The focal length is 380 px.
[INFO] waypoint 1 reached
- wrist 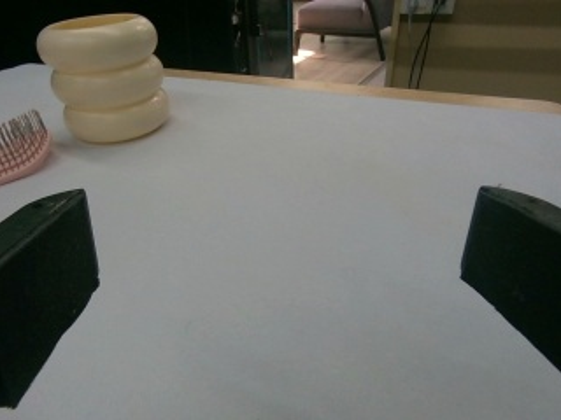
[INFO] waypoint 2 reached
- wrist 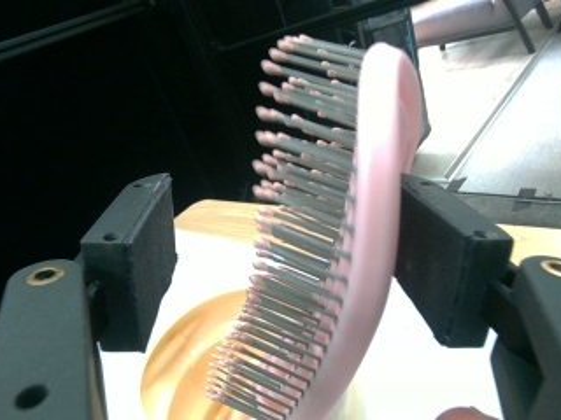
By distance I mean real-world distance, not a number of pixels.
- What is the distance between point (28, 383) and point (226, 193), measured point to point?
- 140 cm
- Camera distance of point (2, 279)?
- 103 cm
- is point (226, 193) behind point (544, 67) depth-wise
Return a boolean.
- False
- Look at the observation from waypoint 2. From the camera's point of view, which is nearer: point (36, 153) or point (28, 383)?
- Point (28, 383)
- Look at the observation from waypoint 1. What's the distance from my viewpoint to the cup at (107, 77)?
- 31 cm
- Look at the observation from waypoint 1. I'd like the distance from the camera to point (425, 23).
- 137 cm
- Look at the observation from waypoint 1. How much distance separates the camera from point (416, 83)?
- 149 cm
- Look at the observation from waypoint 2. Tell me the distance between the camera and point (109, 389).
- 30 cm
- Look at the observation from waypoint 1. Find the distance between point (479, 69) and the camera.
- 135 cm
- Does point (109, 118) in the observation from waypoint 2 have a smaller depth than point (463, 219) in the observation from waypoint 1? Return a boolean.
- False
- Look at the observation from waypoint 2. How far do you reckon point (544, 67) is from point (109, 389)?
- 301 cm
